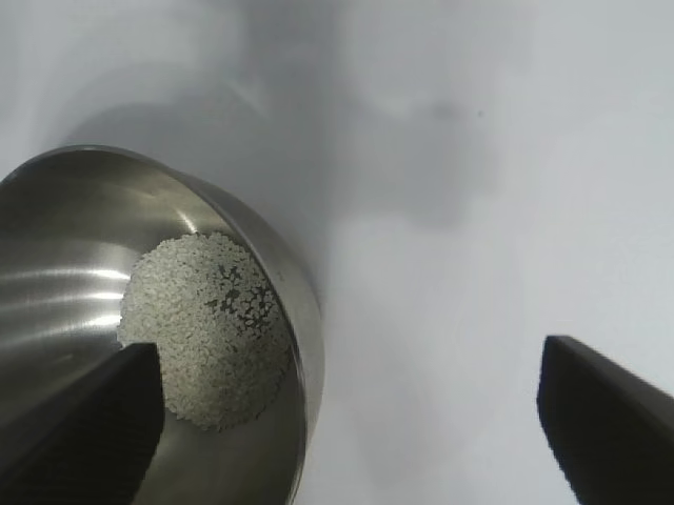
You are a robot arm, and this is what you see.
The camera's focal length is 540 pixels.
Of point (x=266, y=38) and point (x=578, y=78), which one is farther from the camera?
point (x=266, y=38)

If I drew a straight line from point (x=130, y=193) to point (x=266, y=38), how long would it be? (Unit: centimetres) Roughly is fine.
11

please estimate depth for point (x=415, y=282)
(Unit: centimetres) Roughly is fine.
27

